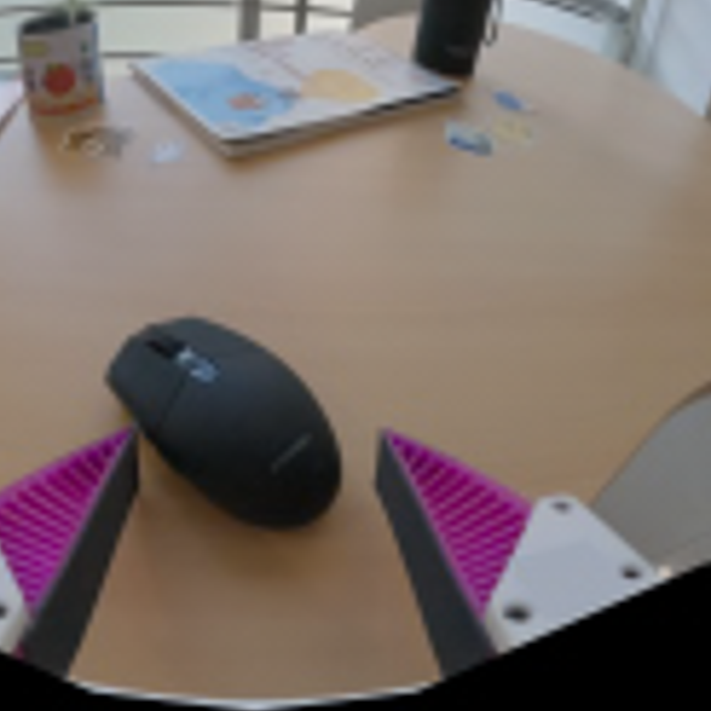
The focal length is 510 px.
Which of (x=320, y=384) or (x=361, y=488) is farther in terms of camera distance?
(x=320, y=384)

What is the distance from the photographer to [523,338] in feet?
0.94

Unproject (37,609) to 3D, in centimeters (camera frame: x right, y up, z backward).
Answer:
(-5.1, -4.9, -6.7)

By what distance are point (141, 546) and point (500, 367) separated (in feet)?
0.64

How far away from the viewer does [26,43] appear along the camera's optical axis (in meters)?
0.28

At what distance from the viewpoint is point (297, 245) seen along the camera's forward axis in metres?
0.30

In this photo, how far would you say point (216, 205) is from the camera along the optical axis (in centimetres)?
30.6

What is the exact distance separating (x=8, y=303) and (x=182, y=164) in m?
0.16

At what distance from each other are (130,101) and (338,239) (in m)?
0.25

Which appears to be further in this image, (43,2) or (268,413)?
(43,2)

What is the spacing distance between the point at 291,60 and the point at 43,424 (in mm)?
424

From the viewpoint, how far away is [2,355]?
0.680ft

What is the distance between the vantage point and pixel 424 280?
299 mm

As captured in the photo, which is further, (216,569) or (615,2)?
(615,2)

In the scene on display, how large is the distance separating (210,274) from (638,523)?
275 mm

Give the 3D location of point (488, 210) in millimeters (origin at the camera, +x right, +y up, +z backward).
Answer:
(102, 102, -357)

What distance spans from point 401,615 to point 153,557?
0.326 ft

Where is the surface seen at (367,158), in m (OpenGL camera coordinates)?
(0.012, 0.149, -0.370)

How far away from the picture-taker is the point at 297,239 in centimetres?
30.0

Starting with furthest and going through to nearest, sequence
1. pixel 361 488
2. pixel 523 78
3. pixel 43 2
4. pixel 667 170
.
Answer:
pixel 43 2, pixel 523 78, pixel 667 170, pixel 361 488

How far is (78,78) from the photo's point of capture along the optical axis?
0.31 meters

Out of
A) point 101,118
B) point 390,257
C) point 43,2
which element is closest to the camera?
point 390,257

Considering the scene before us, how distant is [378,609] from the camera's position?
183mm
